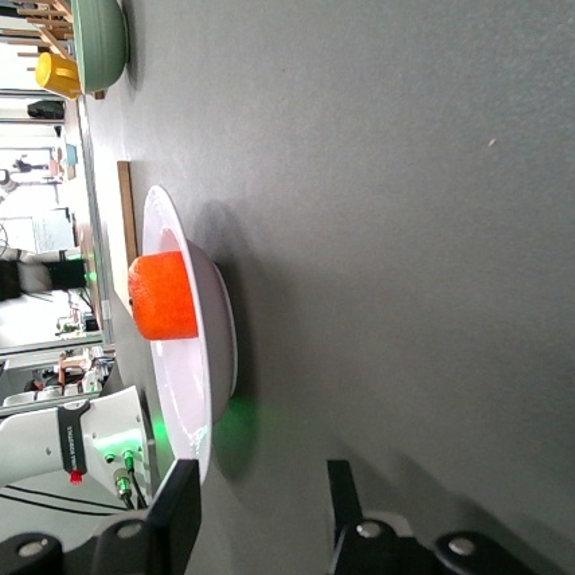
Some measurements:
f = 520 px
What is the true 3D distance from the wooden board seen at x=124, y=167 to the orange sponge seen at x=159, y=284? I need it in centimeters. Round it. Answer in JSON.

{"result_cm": 48}

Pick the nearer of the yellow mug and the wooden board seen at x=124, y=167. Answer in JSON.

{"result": "wooden board"}

